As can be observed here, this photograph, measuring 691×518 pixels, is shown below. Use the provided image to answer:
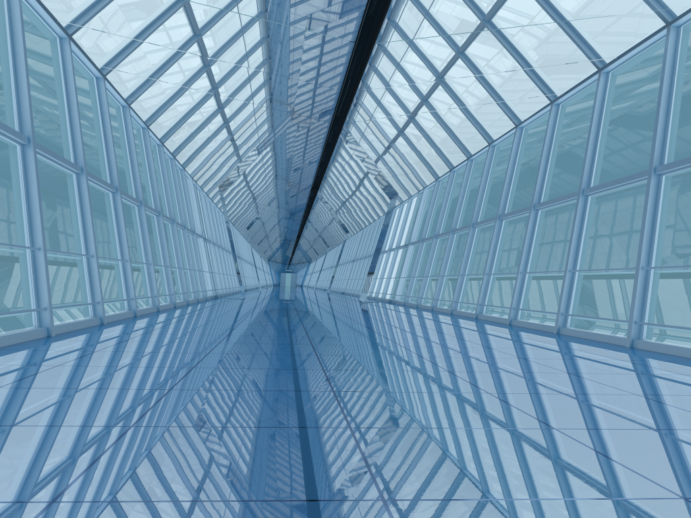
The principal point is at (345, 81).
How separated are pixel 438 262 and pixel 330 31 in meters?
27.2

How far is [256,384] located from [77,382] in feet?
3.74

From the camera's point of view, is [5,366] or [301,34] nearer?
[5,366]

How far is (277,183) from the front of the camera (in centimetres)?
1937

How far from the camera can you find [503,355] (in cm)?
578

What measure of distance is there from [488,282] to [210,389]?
10.5 meters

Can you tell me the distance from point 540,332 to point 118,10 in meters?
8.05

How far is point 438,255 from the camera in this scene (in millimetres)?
31971

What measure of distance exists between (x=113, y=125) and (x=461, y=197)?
64.2 feet

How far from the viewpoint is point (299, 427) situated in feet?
8.84

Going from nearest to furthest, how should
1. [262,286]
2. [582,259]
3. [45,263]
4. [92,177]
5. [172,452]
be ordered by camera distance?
[172,452]
[45,263]
[92,177]
[582,259]
[262,286]

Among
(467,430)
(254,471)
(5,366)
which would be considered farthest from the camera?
(5,366)

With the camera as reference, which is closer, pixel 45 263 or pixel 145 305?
pixel 45 263

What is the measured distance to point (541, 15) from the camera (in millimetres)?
7364

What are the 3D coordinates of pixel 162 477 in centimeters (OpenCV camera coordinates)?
(-63, 136, 196)

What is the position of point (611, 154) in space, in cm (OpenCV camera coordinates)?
(1746, 484, 3747)

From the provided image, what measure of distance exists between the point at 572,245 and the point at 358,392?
686 centimetres

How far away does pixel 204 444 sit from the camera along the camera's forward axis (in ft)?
7.76

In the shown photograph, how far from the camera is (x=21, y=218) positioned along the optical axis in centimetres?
2688

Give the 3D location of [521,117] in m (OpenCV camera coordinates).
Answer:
(4.08, 0.84, 13.26)

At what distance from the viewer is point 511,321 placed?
35.4 ft

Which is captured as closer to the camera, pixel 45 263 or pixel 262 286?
pixel 45 263

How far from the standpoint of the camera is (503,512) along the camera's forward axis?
1734 mm
